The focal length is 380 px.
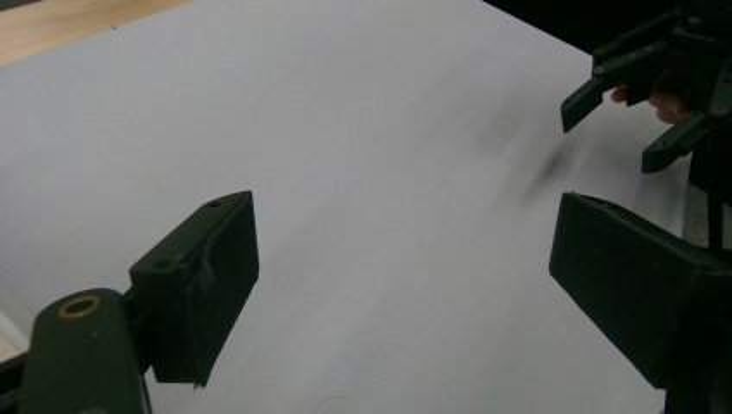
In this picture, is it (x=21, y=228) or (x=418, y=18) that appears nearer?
(x=21, y=228)

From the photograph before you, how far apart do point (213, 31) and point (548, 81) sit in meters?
0.354

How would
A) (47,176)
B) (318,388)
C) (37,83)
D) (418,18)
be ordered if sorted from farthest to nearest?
(418,18) > (37,83) > (47,176) > (318,388)

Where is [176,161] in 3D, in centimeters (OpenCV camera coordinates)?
(-13.1, -3.2, 25.9)

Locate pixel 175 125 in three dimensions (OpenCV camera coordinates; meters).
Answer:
(-0.142, -0.061, 0.278)

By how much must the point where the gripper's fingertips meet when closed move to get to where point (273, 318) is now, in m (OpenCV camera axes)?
(-0.062, 0.061, 0.101)

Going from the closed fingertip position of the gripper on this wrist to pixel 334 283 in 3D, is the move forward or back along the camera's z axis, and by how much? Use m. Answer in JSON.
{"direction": "forward", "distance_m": 0.120}

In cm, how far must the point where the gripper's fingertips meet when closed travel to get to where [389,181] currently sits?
17.9

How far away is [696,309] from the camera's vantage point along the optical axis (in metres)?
0.064

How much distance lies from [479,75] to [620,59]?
0.142 m

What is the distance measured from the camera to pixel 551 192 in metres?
0.317

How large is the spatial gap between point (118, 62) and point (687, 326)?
1.236 ft

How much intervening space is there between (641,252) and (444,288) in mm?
179

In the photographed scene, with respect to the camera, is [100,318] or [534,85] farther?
[534,85]

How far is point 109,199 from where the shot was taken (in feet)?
0.766

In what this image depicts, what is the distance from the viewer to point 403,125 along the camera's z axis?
1.083ft

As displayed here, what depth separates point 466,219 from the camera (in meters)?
0.282

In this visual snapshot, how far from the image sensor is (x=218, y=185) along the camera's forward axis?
255mm

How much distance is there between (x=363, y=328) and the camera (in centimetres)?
21.9

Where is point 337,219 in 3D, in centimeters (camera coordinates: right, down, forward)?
(-2.0, 0.9, 25.9)

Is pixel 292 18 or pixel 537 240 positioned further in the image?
pixel 292 18

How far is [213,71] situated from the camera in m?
0.319

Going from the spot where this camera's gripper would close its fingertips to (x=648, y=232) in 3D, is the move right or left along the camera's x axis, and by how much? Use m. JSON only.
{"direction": "right", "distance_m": 0.044}

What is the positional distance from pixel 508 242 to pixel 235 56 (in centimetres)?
28.2

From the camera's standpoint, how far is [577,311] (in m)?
0.256

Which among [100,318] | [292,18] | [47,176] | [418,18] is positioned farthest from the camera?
[418,18]

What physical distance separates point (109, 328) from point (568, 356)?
0.840 ft
